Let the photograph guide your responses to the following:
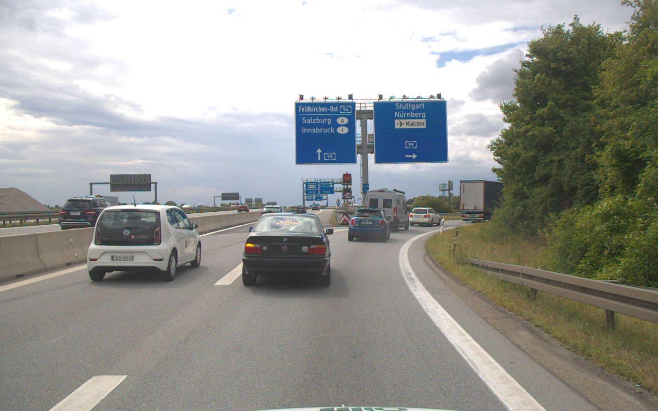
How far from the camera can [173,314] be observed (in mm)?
7623

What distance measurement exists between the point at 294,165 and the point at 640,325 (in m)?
46.0

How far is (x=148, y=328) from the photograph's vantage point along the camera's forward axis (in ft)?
22.0

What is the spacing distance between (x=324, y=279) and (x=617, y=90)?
9545mm

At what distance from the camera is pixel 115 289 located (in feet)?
32.4

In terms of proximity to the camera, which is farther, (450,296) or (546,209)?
(546,209)

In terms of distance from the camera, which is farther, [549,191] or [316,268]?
[549,191]

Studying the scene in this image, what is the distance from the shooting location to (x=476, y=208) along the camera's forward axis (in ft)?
179

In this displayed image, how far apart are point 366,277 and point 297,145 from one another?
40.7 m

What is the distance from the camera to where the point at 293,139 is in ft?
169

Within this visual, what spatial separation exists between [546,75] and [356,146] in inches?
1129

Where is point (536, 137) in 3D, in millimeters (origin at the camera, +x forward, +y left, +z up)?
(22115, -8081, 2467)

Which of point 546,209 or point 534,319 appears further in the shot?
point 546,209

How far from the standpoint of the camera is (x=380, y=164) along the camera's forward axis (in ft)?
172

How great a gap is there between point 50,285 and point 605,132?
18579 millimetres

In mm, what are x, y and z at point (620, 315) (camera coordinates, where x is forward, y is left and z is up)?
(6690, -3456, -1304)

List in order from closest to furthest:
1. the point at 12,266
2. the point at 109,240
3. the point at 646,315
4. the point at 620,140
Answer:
the point at 646,315 → the point at 109,240 → the point at 12,266 → the point at 620,140

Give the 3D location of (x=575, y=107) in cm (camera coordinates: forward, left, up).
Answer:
(2367, -1030, 389)

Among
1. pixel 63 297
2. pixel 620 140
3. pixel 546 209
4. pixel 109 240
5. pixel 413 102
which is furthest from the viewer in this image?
pixel 413 102

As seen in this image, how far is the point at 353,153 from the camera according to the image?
52.0 m

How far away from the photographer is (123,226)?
439 inches

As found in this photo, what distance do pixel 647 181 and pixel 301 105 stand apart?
134ft

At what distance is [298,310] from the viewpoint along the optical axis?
822 cm
